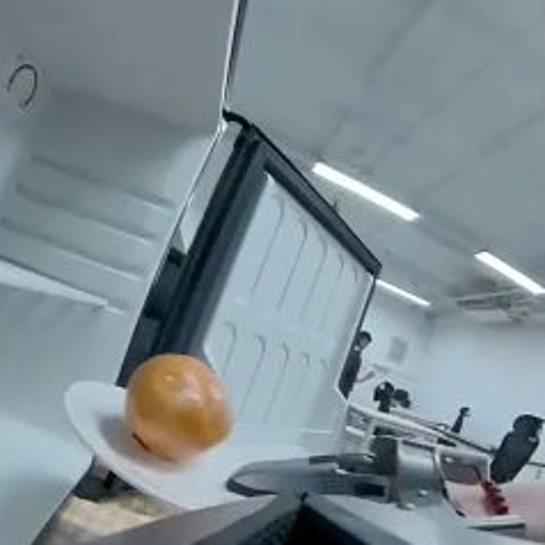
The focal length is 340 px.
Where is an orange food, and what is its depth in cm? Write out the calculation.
Position in the image: (177, 392)
Opposite edges: (178, 356), (178, 461)
Apparent size = 461 − 356 = 105 px
Real size ≈ 7.0 cm
Depth = focal length × real size ÷ apparent size = 340 × 7.0 ÷ 105 = 22.7 cm
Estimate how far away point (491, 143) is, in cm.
292.9
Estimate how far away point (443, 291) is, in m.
5.683
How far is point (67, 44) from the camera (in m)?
0.239
